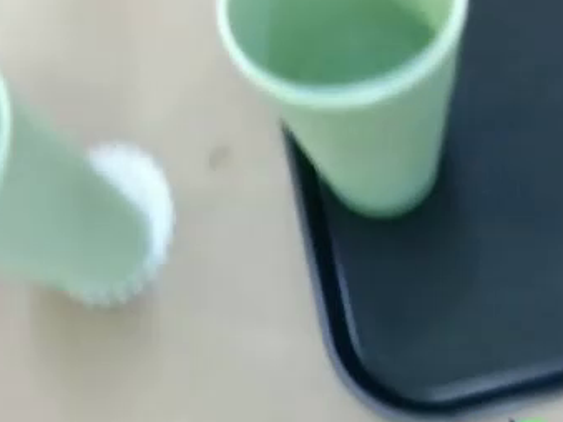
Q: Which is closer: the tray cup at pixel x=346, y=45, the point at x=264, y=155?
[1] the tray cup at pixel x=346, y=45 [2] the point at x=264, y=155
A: [1]
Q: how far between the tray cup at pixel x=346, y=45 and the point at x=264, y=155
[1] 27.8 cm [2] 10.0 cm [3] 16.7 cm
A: [2]
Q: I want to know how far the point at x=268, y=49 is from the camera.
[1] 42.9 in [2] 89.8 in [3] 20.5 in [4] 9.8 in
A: [4]
